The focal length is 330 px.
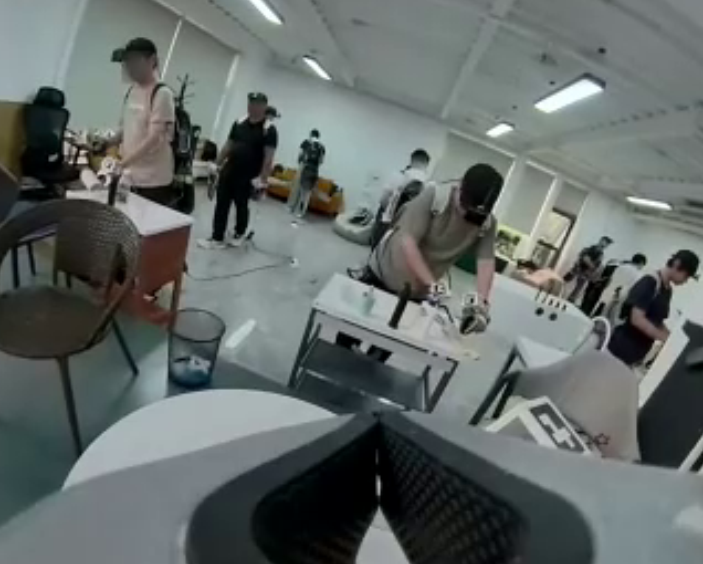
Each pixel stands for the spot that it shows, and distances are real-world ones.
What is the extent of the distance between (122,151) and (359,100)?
3806 mm

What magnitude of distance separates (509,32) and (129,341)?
348.8 cm

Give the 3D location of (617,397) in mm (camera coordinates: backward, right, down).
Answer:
(-881, 855, 399)

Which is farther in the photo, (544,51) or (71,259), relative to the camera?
(544,51)

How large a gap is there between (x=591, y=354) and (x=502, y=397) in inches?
13.70

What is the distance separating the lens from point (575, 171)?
407.8cm

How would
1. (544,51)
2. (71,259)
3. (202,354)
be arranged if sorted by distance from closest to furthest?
(71,259)
(202,354)
(544,51)

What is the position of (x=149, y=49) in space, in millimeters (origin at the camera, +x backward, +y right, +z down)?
(-1587, -1255, -1357)

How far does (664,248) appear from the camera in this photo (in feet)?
12.604

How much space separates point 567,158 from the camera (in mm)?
4049

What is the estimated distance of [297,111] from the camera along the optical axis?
502.5 cm

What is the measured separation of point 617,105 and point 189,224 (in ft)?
12.904

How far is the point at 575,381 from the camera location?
98.9cm

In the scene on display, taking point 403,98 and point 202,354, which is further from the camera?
point 403,98

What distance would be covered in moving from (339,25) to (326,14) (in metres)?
0.241

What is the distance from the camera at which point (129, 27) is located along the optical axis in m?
2.997

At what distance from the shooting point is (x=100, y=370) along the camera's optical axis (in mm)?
1222

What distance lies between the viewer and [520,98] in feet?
11.605

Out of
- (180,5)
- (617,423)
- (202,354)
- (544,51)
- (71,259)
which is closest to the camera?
(617,423)

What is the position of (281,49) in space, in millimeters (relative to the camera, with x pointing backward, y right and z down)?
(-4707, -1216, -3777)

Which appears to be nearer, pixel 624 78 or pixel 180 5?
pixel 624 78

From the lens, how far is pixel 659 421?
837mm

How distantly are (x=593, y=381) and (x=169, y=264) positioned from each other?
6.733 feet
